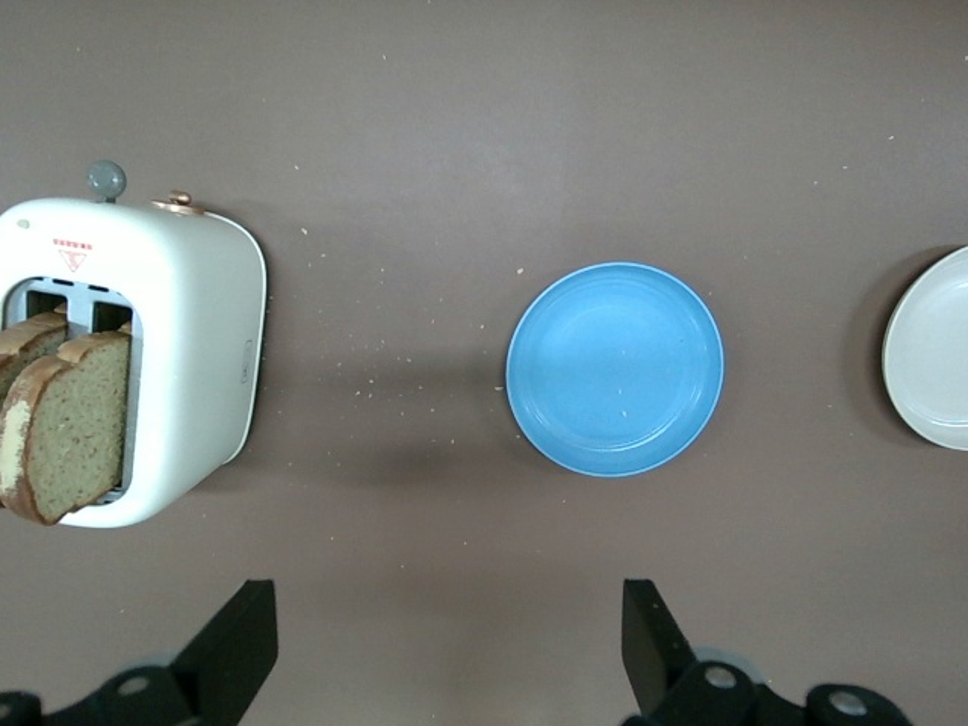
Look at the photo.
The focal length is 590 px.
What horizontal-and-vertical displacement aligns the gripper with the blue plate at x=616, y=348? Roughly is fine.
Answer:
128 mm right / 48 mm up
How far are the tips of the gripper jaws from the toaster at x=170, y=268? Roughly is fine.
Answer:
318 mm
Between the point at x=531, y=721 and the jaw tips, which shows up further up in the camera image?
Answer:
the jaw tips
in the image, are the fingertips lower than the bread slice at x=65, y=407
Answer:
yes
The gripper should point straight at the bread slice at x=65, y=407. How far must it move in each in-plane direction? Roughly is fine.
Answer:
240 mm left / 24 mm up
